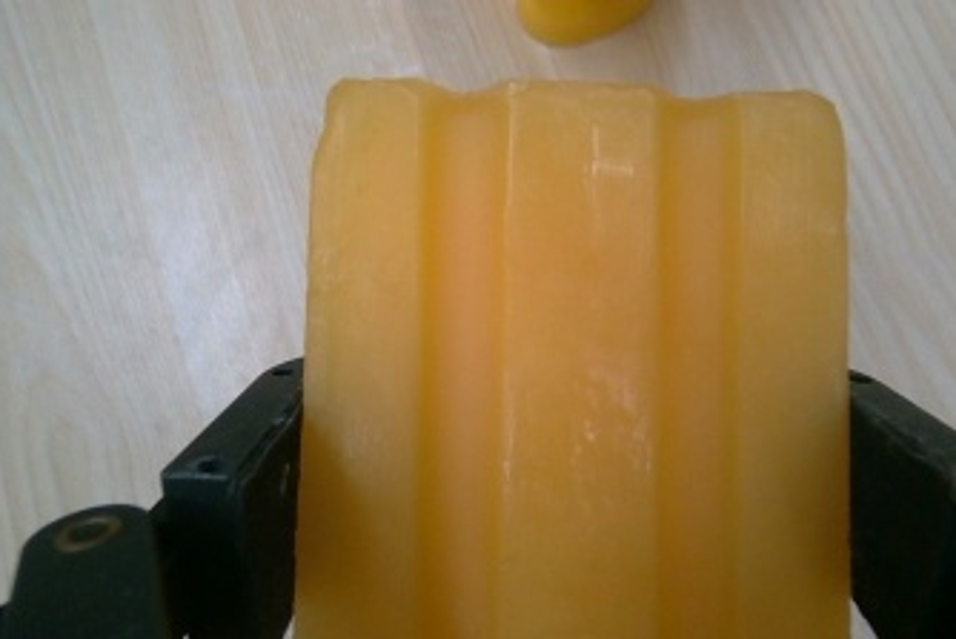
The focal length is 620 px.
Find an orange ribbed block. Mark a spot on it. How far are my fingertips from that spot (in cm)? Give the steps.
Where the fingertips would meet: at (546, 379), depth ≈ 11.2 cm
Orange ribbed block: at (576, 468), depth ≈ 7.1 cm
Forward = object depth − fingertip depth = 7.1 − 11.2 = -4.1 cm
Right of the fingertips ≈ 0.0 cm
Down from the fingertips ≈ 0.8 cm
Straight-line distance = √(forward² + right² + down²) = √((-4.1)² + 0.0² + 0.8²) = 4.2 cm
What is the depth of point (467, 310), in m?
0.074
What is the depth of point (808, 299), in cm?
7.4
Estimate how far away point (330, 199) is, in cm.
7.7
